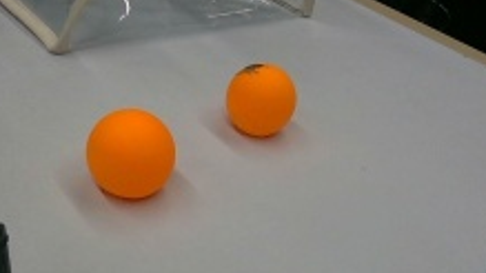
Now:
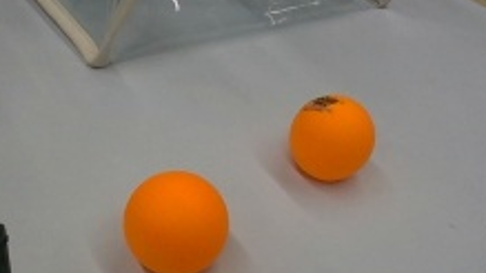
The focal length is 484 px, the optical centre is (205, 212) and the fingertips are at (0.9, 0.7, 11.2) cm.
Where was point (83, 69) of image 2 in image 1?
[45, 56]
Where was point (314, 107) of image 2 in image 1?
[244, 71]
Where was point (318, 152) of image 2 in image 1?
[250, 108]
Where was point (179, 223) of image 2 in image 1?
[134, 145]
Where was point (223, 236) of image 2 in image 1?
[170, 161]
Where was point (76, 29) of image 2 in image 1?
[38, 24]
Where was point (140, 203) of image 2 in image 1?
[101, 131]
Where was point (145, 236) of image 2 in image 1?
[104, 157]
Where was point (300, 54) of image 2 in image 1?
[236, 49]
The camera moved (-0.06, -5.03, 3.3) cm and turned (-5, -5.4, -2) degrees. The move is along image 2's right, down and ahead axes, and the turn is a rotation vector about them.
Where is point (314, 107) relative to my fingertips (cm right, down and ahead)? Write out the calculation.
In image 1: (244, 71)
Lens distortion: small
With the camera's turn undone = (244, 71) rotated by (5, 5.4, 2) degrees = (298, 24)
Disparity in y = 24 - 107 = -83 px
Pixels from centre = 24 - 212 = -188 px
Depth = (focal length · move down - pixels from centre · move ahead) / disparity = (484 · (-5.03) - (-188) · 3.3) / (-83) = (-2434.52 - (-620.4)) / (-83) = -1814.12 / (-83) = 21.9 cm
Right of the camera = (x - centre x) · depth / focal length = (314 - 205) · 21.9 / 484 = 4.9 cm
Down from the camera = (y - centre y) · depth / focal length = (107 - 212) · 21.9 / 484 = -4.8 cm
Offset = (right, down, depth) - fingertips = (4.9, -4.8, 21.9) - (0.9, 0.7, 11.2) = (4.0, -5.5, 10.7) cm
If I closed now, would that point be between the fingertips? no
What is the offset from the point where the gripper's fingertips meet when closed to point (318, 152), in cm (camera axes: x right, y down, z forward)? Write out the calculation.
In image 1: (250, 108)
Lens distortion: small
With the camera's turn undone = (250, 108) rotated by (5, 5.4, 2) degrees = (303, 64)
Disparity in y = 64 - 152 = -88 px
Pixels from centre = 64 - 212 = -148 px
Depth = (focal length · move down - pixels from centre · move ahead) / disparity = (484 · (-5.03) - (-148) · 3.3) / (-88) = (-2434.52 - (-488.4)) / (-88) = -1946.12 / (-88) = 22.1 cm
Right of the camera = (x - centre x) · depth / focal length = (318 - 205) · 22.1 / 484 = 5.2 cm
Down from the camera = (y - centre y) · depth / focal length = (152 - 212) · 22.1 / 484 = -2.7 cm
Offset = (right, down, depth) - fingertips = (5.2, -2.7, 22.1) - (0.9, 0.7, 11.2) = (4.3, -3.4, 10.9) cm
If I closed now, would that point be between the fingertips? no
